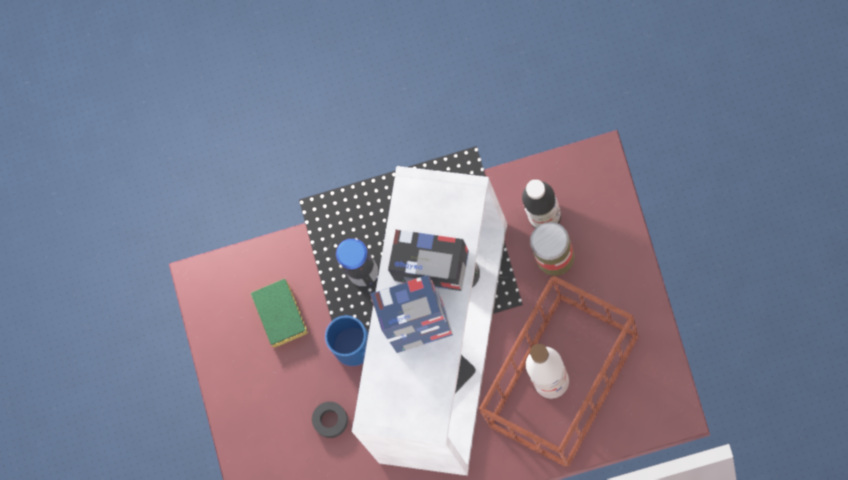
The box seen at (428, 258) is approximately 0.07 m in width.
In real life, the sponge seen at (279, 313) is about 0.11 m long.
Measured across, the sponge seen at (279, 313) comes to 0.06 m.
In this image, the depth of the mug seen at (347, 340) is roughly 4.79 m.
The picture puts the sponge seen at (279, 313) at a depth of 4.80 m.
